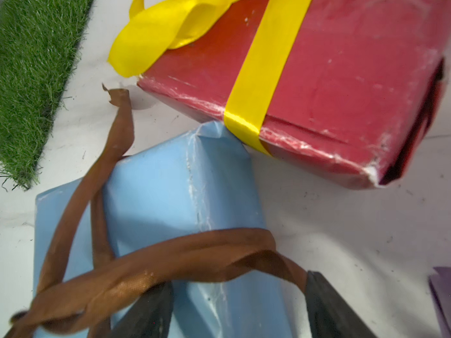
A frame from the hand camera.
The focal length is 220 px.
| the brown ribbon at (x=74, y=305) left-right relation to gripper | left |
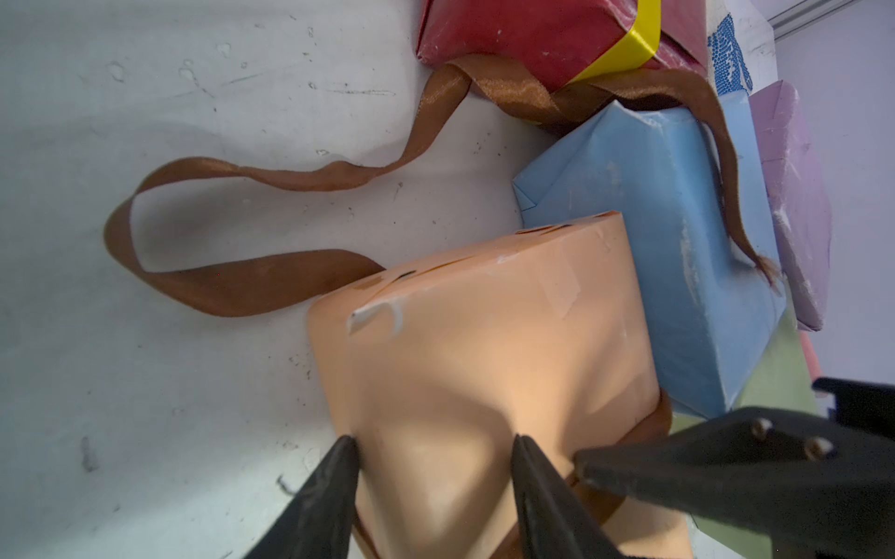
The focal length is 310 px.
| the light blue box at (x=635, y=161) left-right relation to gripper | right |
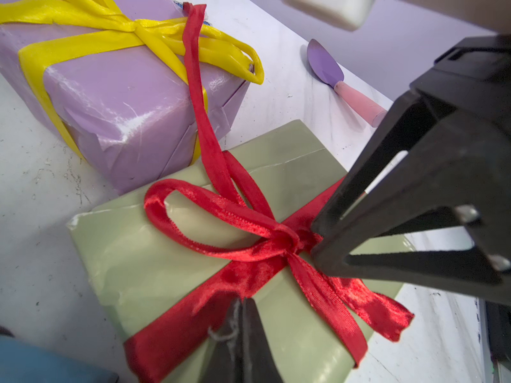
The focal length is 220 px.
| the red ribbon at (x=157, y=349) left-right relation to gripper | left |
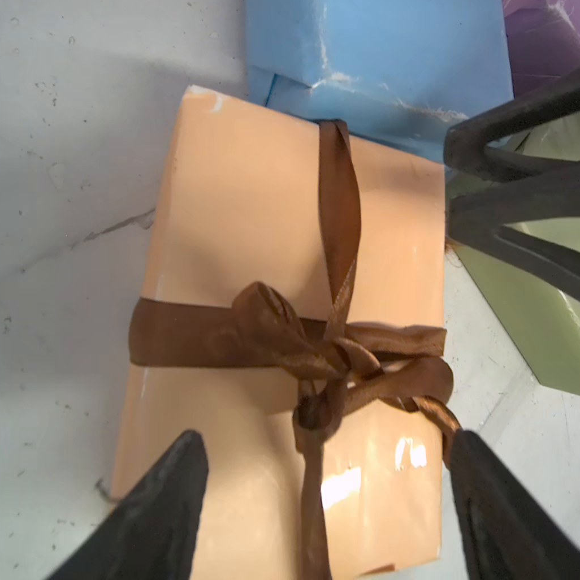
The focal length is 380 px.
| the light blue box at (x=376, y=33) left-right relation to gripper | right |
